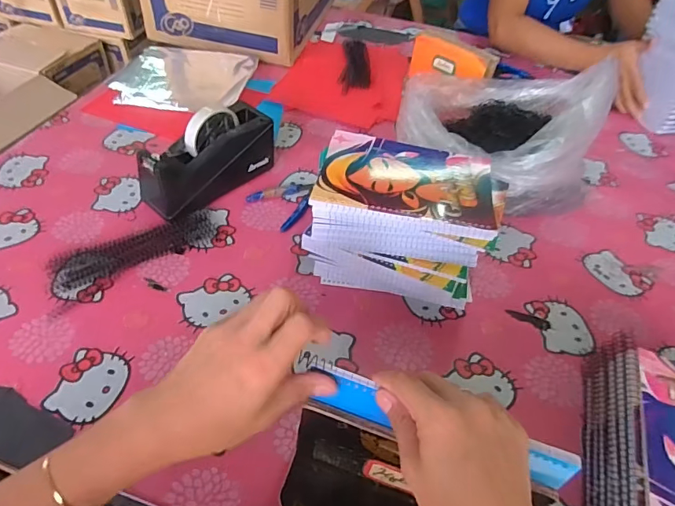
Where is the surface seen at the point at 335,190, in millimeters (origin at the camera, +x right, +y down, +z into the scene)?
(-3, -69, 512)

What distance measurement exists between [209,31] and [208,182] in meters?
0.53

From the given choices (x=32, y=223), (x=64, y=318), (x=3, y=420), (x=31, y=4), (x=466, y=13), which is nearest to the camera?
(x=3, y=420)

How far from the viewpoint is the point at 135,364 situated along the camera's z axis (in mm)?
500

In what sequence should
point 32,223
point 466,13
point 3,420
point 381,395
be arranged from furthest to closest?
point 466,13, point 32,223, point 3,420, point 381,395

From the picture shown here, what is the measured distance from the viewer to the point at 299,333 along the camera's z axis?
318 mm

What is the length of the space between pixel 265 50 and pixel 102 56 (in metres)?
1.54

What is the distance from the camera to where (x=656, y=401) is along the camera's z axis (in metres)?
0.44

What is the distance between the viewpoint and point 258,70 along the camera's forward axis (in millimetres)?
992

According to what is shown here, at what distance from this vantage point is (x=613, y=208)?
769 mm

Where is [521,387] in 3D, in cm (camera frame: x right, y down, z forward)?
(20.6, 15.2, 53.1)

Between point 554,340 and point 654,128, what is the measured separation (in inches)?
24.36

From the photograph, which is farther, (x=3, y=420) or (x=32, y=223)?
(x=32, y=223)

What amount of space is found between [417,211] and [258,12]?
67.1 cm

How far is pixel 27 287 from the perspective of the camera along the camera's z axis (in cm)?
55.0

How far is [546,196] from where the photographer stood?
68.9 centimetres

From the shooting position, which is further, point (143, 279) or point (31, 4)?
point (31, 4)

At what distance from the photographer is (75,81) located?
1.97 meters

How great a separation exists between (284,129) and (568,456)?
680mm

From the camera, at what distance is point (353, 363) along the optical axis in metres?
0.53

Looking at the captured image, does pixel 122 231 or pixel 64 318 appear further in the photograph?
pixel 122 231

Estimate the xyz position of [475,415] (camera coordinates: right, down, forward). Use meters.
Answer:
(0.086, 0.101, 0.294)

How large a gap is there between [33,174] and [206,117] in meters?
0.30
